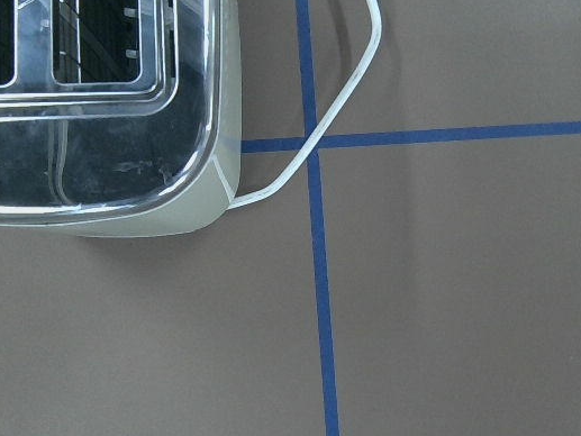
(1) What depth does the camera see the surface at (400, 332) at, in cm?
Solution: 39.7
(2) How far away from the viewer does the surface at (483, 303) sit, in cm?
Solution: 40.0
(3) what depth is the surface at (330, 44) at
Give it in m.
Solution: 0.410
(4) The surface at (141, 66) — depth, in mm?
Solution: 222
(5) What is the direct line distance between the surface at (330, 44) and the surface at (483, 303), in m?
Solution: 0.235
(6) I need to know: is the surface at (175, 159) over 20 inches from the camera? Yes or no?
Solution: no
